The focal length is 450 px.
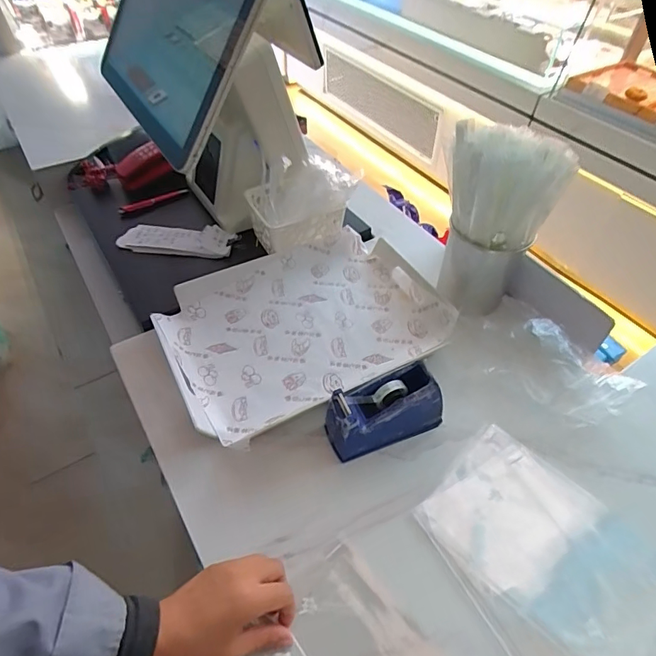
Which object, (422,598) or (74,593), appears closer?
(74,593)

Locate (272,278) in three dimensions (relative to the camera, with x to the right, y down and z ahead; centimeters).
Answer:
(-8.7, -7.8, 70.6)

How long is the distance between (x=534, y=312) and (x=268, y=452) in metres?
0.406

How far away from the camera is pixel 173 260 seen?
74.6 cm

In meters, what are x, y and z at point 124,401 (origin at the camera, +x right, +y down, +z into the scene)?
(-0.805, 0.293, 1.773)

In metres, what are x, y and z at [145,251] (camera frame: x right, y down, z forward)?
(-0.305, -0.128, 0.749)

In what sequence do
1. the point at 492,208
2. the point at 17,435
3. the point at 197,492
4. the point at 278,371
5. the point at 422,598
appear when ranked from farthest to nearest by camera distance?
the point at 17,435, the point at 278,371, the point at 492,208, the point at 197,492, the point at 422,598

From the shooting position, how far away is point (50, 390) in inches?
68.04

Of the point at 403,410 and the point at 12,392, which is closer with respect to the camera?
the point at 403,410

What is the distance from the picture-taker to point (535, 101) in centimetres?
175.8

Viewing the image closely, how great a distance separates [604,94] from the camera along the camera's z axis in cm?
162.8

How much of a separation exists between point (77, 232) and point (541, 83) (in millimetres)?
1732

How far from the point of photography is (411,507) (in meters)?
0.491

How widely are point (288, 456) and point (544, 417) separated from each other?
1.046ft

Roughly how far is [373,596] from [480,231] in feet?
1.440

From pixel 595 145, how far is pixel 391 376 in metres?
1.701

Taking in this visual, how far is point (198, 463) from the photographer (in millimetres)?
513

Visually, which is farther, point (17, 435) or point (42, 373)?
point (42, 373)

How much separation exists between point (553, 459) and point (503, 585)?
16.4 cm

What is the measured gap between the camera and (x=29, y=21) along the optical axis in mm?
1830

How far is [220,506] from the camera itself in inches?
19.26

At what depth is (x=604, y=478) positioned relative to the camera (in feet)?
1.711

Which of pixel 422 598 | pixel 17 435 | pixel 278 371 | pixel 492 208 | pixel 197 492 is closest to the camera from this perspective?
pixel 422 598
